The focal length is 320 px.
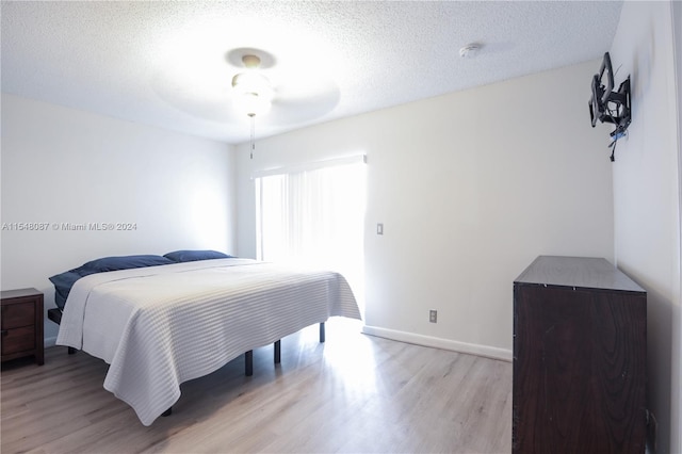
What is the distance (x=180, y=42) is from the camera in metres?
2.03

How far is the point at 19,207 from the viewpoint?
2.87 metres

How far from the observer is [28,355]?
256 centimetres

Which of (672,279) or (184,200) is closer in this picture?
(672,279)

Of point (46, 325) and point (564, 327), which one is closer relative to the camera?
point (564, 327)

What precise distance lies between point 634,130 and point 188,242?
4.32 m

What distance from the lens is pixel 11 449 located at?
160 centimetres

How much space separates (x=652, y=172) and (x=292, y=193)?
334 cm

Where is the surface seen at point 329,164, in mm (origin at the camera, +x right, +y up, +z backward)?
(-126, 702, -3635)

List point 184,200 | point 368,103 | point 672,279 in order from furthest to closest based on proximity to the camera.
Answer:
point 184,200, point 368,103, point 672,279

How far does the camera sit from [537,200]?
255 cm

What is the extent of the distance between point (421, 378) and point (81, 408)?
2.20 metres

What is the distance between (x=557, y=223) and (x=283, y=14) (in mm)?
2385

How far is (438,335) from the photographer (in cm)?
297

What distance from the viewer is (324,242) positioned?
3.78 m

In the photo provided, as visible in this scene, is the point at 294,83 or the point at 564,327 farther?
the point at 294,83

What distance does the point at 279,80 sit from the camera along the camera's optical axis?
2604 mm

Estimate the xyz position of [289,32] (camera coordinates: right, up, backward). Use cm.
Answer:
(-31, 118, -196)

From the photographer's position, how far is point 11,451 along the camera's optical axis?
1.59m

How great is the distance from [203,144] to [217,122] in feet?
2.84

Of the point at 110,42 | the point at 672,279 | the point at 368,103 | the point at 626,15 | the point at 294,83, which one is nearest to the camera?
the point at 672,279

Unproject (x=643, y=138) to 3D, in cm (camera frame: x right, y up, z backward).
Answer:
(131, 39, -140)

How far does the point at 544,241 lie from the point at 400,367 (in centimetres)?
150
